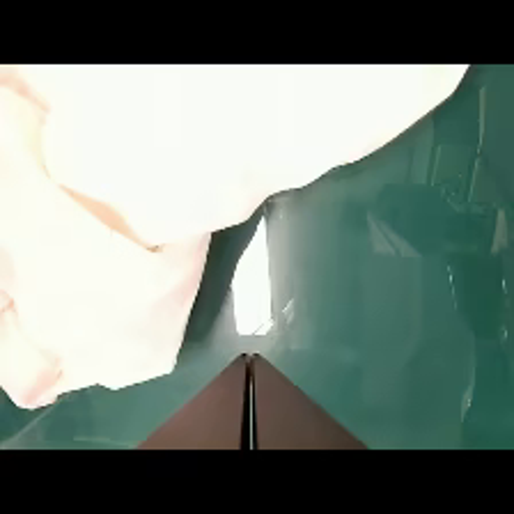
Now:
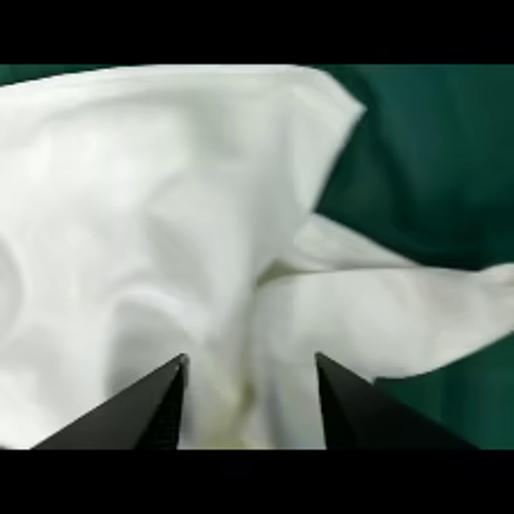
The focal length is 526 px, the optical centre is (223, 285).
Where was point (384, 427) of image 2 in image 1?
on the gripper
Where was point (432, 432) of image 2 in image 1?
on the gripper
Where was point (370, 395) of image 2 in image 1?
on the gripper
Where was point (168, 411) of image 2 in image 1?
on the gripper
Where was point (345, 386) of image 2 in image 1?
on the gripper
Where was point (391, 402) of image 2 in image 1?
on the gripper
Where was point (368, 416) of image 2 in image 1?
on the gripper
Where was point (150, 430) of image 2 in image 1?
on the gripper
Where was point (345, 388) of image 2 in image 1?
on the gripper
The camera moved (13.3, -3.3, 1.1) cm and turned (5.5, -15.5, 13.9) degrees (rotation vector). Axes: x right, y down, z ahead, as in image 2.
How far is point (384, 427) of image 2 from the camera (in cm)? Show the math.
Match in image 1: it moves with the camera, so can't triangulate
Depth ≈ 11.5 cm
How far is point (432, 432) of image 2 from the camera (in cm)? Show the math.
Match in image 1: it moves with the camera, so can't triangulate
Depth ≈ 11.3 cm
